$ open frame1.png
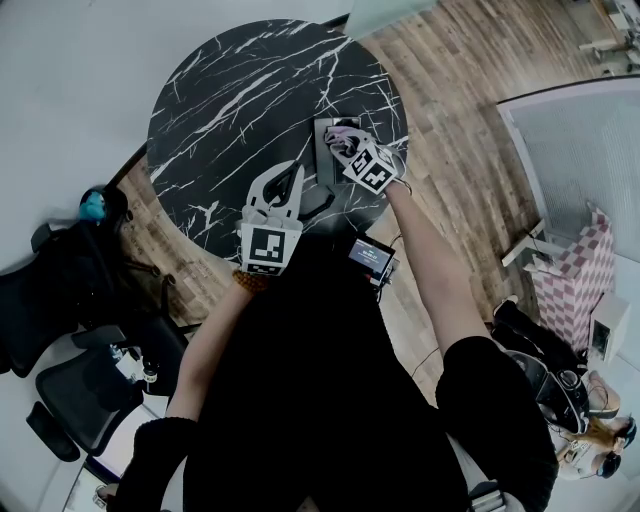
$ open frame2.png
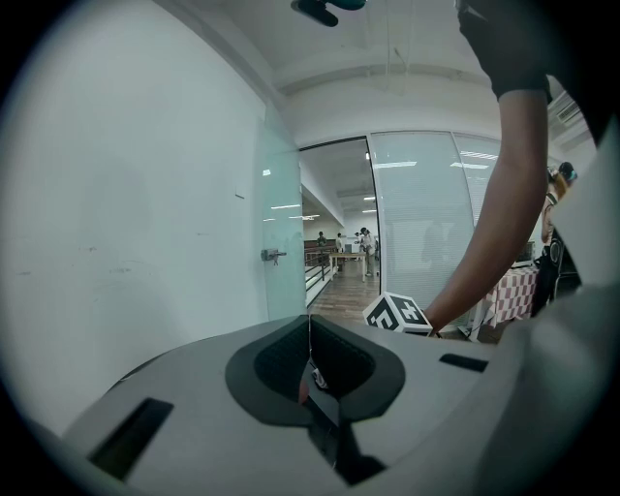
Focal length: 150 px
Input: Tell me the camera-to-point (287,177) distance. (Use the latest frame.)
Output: 145cm
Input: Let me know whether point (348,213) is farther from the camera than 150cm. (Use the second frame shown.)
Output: yes
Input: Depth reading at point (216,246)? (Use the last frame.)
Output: 74cm
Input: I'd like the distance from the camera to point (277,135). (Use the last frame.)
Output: 128cm
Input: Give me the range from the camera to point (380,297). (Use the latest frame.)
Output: 21cm
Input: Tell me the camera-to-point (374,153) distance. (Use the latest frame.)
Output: 138cm
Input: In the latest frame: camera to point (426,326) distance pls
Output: 16cm
